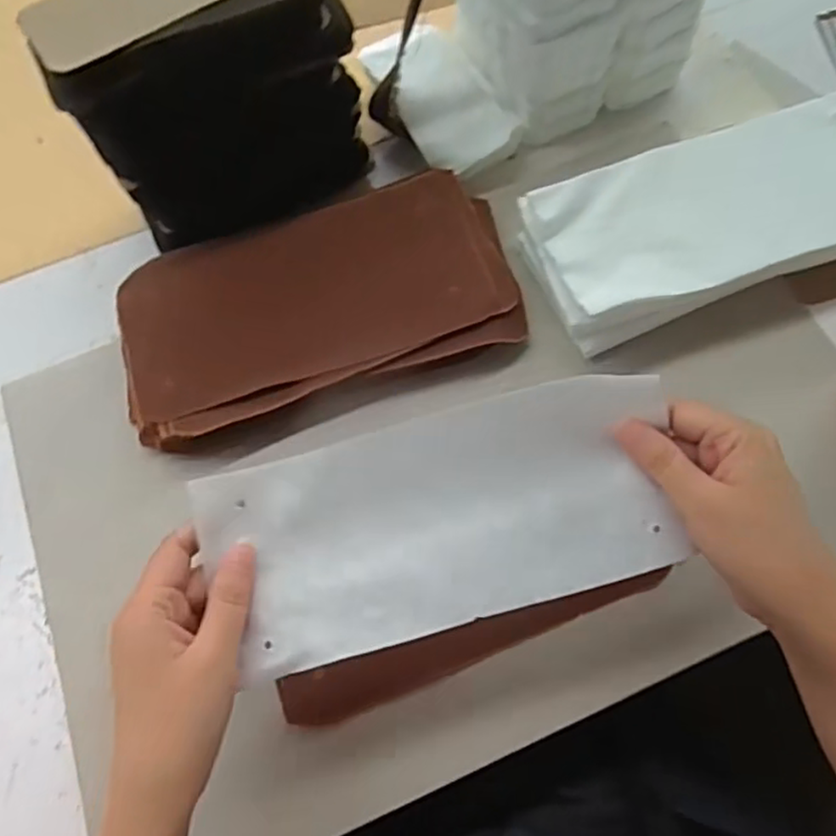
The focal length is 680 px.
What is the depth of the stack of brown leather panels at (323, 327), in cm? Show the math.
Endpoints: (125, 367), (501, 247)
True size ≈ 28.5 cm
Size in the image = √((501 - 125)² + (367 - 247)²) = 395 px
Distance from the camera = focal length · true size / size in the image = 680 · 28.5 / 395 = 49.1 cm
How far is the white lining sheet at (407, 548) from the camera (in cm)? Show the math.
Endpoints: (200, 549), (669, 421)
True size ≈ 24.9 cm
Size in the image = √((669 - 200)² + (549 - 421)²) = 486 px
Distance from the camera = focal length · true size / size in the image = 680 · 24.9 / 486 = 34.8 cm
